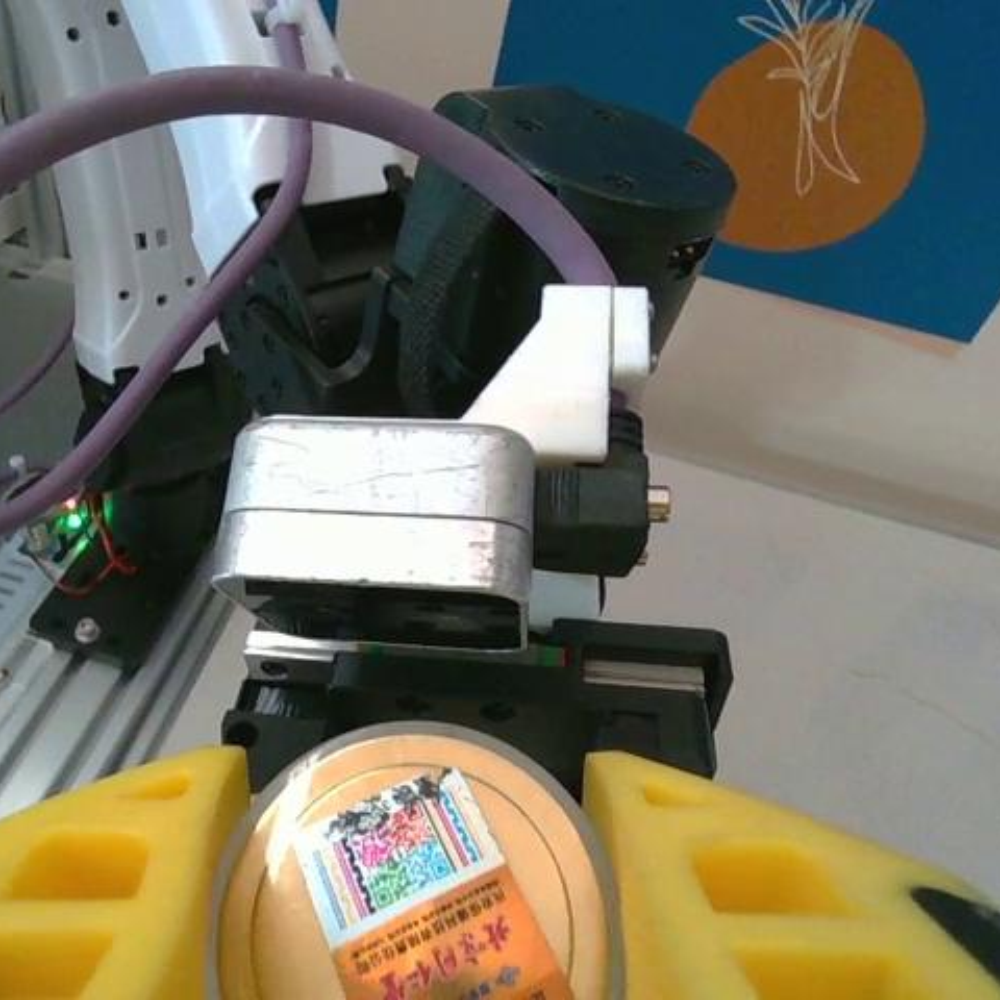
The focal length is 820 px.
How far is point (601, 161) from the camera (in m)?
0.167
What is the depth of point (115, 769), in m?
0.418
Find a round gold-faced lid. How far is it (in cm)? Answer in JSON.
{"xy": [313, 890], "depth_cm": 7.5}
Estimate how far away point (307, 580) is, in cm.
10.1
